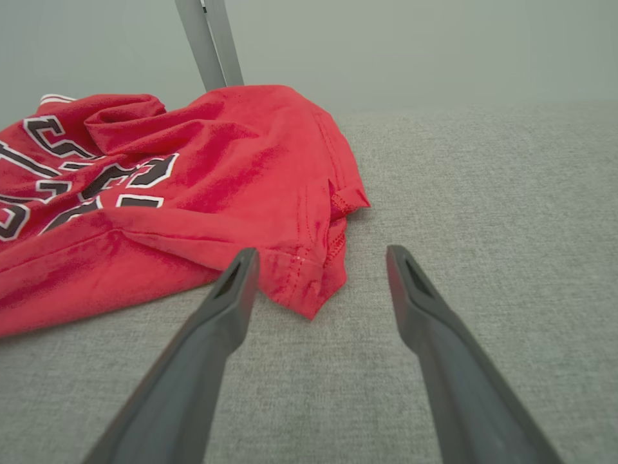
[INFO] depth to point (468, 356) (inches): 2.7
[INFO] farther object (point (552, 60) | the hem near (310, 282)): point (552, 60)
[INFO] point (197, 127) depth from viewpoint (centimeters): 24.6
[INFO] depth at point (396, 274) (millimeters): 96
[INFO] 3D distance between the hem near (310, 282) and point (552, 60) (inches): 25.9
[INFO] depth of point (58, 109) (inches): 8.8
